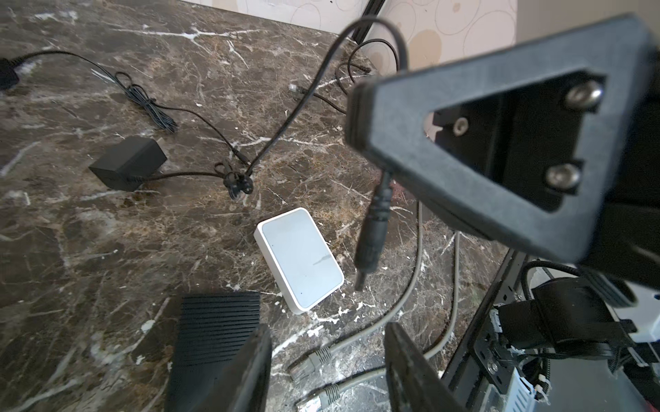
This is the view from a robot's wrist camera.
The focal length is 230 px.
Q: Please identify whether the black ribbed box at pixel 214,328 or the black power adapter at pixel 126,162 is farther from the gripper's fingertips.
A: The black power adapter.
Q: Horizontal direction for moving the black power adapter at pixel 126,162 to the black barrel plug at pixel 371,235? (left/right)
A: Right.
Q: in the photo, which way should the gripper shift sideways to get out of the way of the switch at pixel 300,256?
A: Right.
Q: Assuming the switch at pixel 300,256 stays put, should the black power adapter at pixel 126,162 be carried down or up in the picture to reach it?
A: Down.
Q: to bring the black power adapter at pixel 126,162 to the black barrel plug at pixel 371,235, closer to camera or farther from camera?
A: Closer.
